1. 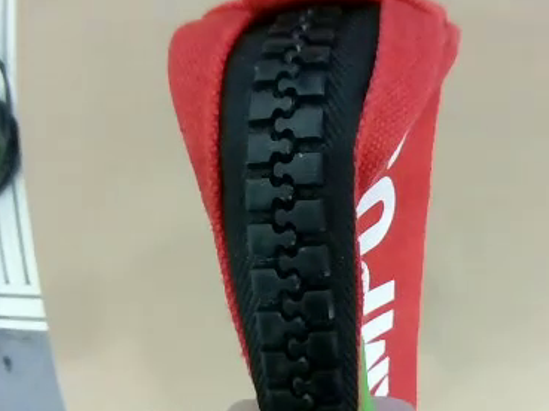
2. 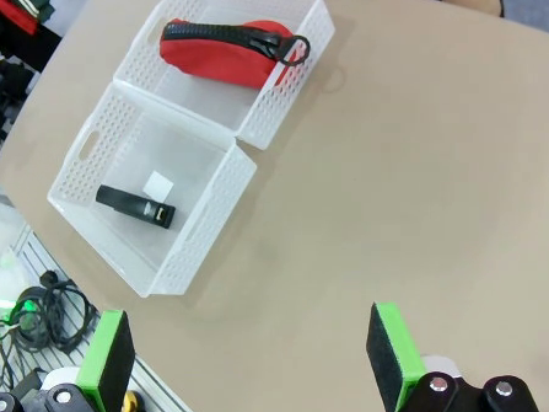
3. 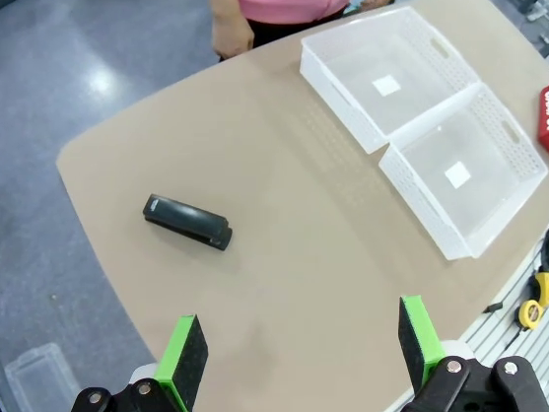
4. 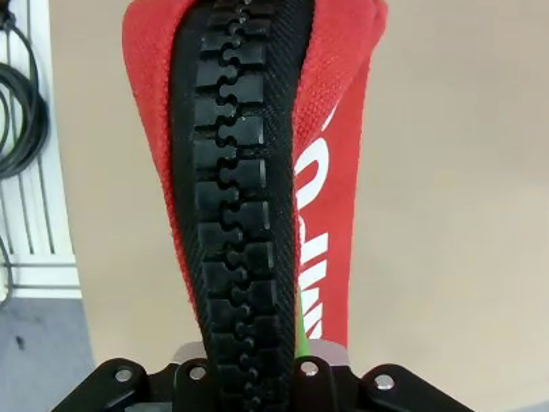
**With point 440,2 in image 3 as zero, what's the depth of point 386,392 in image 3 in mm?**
-319

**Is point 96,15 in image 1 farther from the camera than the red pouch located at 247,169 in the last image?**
Yep

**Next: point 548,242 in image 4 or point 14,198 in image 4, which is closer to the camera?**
point 548,242 in image 4

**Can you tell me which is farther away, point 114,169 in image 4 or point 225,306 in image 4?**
point 114,169 in image 4

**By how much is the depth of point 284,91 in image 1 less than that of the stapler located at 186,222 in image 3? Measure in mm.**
352

